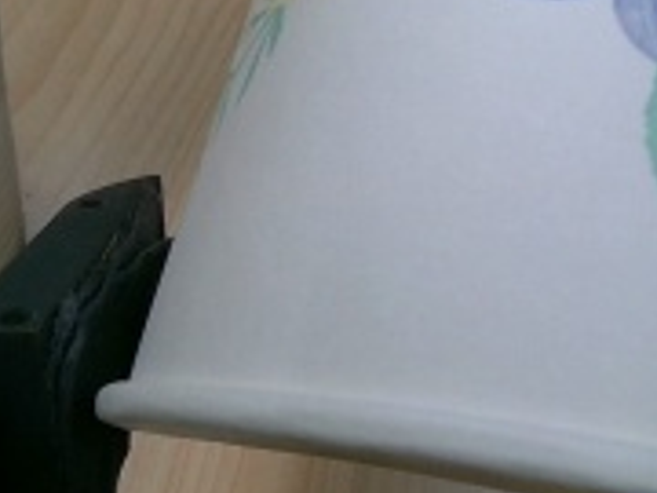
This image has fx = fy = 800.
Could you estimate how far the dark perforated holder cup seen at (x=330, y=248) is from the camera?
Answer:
I can't answer that: there isn't a dark perforated holder cup in the photo.
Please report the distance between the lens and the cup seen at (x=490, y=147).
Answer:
60 mm
